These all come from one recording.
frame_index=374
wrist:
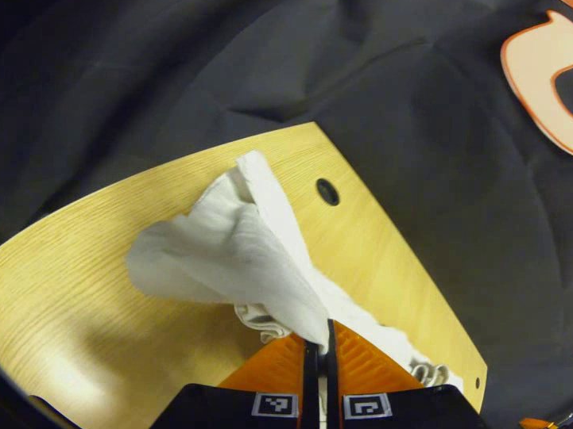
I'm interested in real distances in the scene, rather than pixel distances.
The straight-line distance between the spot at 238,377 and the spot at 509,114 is 50.0cm.
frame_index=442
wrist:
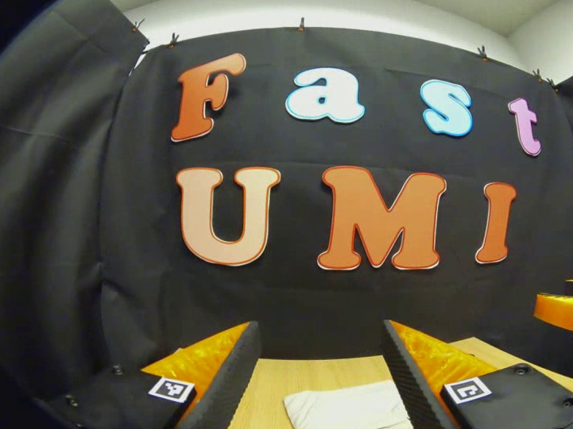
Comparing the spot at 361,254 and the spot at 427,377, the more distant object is the spot at 361,254.
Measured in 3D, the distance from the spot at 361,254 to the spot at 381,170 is 20.1cm.
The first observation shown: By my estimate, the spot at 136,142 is 47.4cm from the camera.
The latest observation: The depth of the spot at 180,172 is 51.4cm.
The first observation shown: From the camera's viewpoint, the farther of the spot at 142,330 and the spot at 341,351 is the spot at 142,330.
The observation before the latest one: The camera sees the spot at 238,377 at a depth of 7.5cm.
